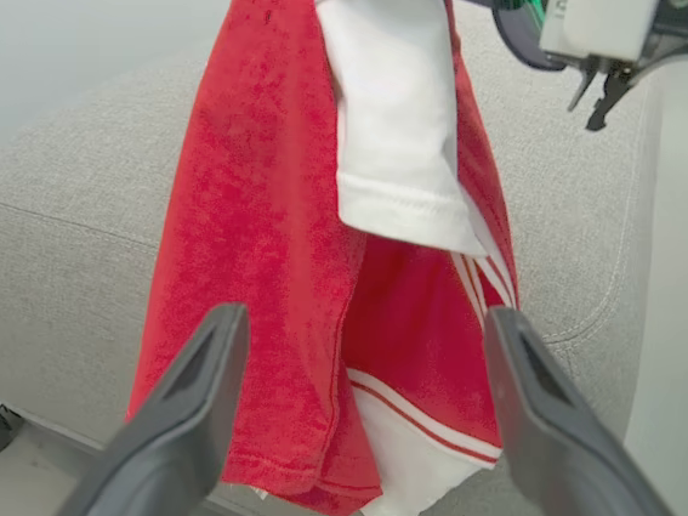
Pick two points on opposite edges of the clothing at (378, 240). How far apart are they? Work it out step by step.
Actual size ≈ 12.9 cm
Edge pixels: (172, 194), (512, 270)
Size in pixels = sqrt((512 - 172)^2 + (270 - 194)^2) = 348 px
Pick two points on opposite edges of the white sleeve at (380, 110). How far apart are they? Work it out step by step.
Actual size ≈ 3.9 cm
Edge pixels: (338, 117), (455, 99)
Size in pixels = sqrt((455 - 338)^2 + (117 - 99)^2) = 118 px
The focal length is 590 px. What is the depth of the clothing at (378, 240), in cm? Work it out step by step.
Depth = focal length * actual size / size in pixels = 590 * 12.9 / 348 = 21.9 cm
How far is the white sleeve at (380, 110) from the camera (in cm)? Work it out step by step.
Depth = focal length * actual size / size in pixels = 590 * 3.9 / 118 = 19.5 cm
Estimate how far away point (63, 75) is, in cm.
83.7
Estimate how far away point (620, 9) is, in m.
0.142
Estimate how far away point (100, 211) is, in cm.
41.3
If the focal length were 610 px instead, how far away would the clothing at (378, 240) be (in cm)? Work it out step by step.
Depth = focal length * actual size / size in pixels = 610 * 12.9 / 348 = 22.6 cm
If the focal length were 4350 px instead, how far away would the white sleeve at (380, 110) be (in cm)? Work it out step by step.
Depth = focal length * actual size / size in pixels = 4350 * 3.9 / 118 = 143.8 cm
